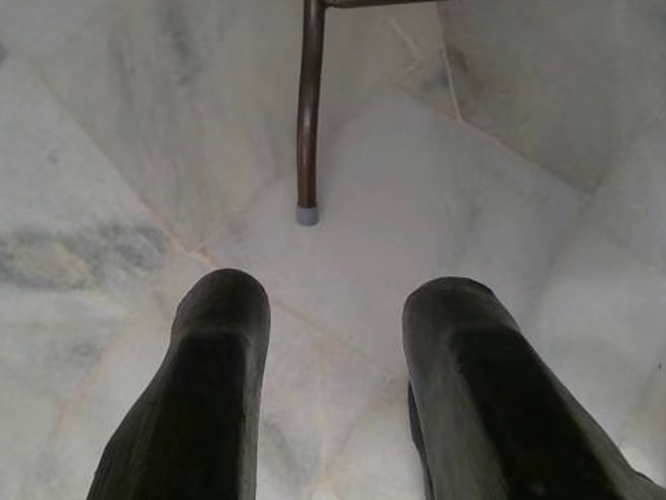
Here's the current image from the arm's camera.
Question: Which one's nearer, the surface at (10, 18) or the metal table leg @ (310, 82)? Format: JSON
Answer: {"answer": "metal table leg @ (310, 82)"}

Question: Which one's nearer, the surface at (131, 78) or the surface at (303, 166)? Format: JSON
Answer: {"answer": "surface at (303, 166)"}

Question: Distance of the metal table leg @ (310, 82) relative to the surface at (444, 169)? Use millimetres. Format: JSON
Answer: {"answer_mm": 186}

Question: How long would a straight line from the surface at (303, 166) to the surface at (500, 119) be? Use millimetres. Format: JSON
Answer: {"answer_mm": 231}

